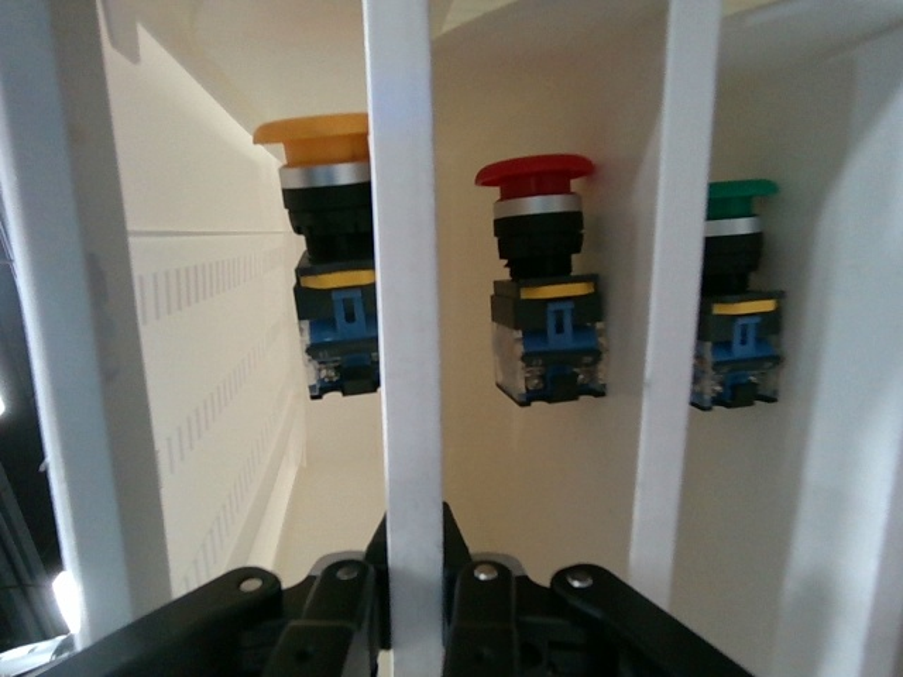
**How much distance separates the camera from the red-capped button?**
Roughly 169 millimeters.

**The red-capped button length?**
Around 37 millimeters long.

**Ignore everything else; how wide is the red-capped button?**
The red-capped button: about 12 millimeters.

